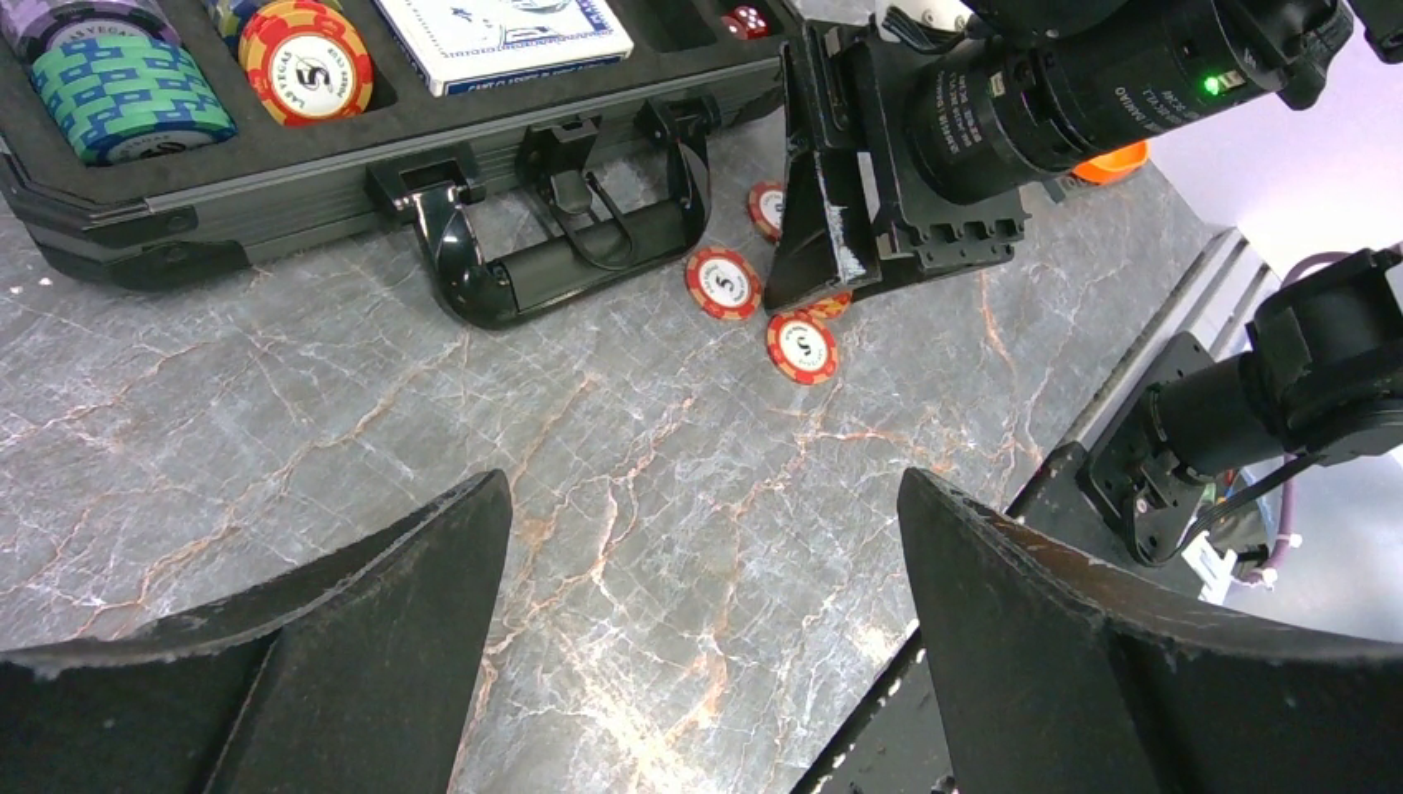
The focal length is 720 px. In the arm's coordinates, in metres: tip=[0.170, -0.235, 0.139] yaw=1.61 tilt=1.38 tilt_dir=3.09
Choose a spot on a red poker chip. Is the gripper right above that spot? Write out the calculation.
Red poker chip: at (723, 280)
Where the gripper would land: (552, 604)
Offset right in the image ~ 0.066 m
Offset up in the image ~ 0.157 m
Image right, in the arm's axes = (cos(yaw), sin(yaw)) = (cos(1.61), sin(1.61)) = (-0.039, 0.999)
Image up, in the arm's axes = (-sin(yaw), cos(yaw)) = (-0.999, -0.039)
Move = offset right * image right + offset up * image up = 0.066 * (-0.039, 0.999) + 0.157 * (-0.999, -0.039) = (-0.159, 0.060) m
Target = tip + move = (0.170, -0.235) + (-0.159, 0.060) = (0.011, -0.175) m
Distance to move = sqrt((-0.159)**2 + 0.060**2) = 0.170 m
Lined up (within 0.02 m)? 0.170 >= 0.02, so no
